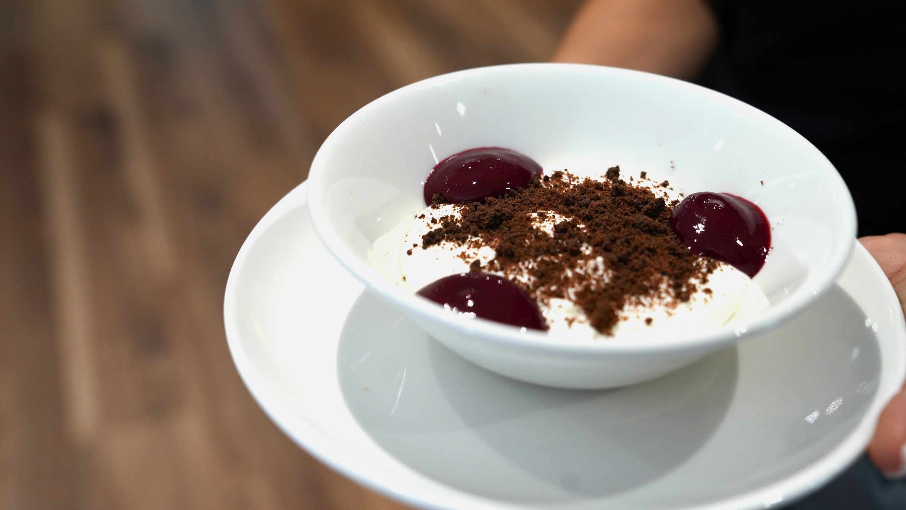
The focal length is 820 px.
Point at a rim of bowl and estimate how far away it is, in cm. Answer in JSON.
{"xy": [570, 343], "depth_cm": 19.0}
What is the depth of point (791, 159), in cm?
26.2
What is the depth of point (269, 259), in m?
0.266
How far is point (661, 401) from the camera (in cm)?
23.2
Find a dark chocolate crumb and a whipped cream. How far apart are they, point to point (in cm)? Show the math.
Dark chocolate crumb: at (583, 245), depth ≈ 25.3 cm
Whipped cream: at (571, 314), depth ≈ 23.1 cm
Difference across the image ≈ 2.1 cm
Depth difference = 25.3 - 23.1 = 2.2 cm
Straight-line distance = √(difference across the image² + depth difference²) = √(2.1² + 2.2²) = 3.0 cm
